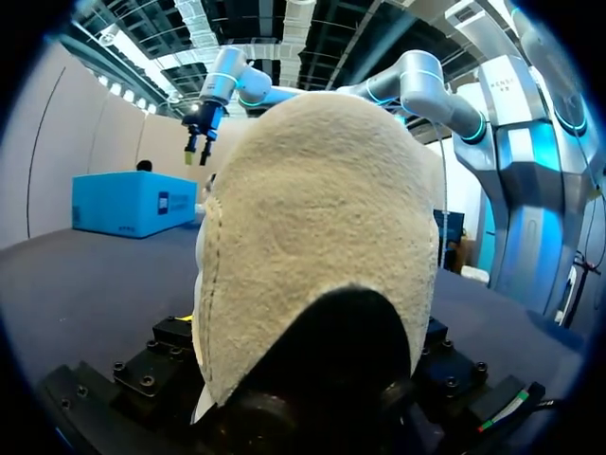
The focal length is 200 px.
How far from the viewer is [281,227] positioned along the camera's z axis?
0.138 feet

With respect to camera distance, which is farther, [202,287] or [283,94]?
[283,94]

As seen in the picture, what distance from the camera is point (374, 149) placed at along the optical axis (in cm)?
4.5

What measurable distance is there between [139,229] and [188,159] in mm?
234

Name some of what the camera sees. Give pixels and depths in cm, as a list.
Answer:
- shoe (322,219): 4.2 cm

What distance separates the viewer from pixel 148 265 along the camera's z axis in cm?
21.2

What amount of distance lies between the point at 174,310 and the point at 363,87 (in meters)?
0.745

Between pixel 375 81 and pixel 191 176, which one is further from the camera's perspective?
pixel 191 176

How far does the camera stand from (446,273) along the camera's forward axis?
31.9cm

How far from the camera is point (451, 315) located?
0.542ft

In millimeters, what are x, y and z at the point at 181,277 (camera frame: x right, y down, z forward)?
(-146, 55, 208)

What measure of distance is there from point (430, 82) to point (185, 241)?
2.183 feet

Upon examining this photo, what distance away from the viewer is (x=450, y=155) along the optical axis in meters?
2.512

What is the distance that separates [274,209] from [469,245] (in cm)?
289.4

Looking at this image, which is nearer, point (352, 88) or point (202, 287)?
point (202, 287)

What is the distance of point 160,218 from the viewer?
0.408m

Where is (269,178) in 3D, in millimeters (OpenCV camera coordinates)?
(-7, -12, 43)

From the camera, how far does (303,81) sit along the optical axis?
4119mm
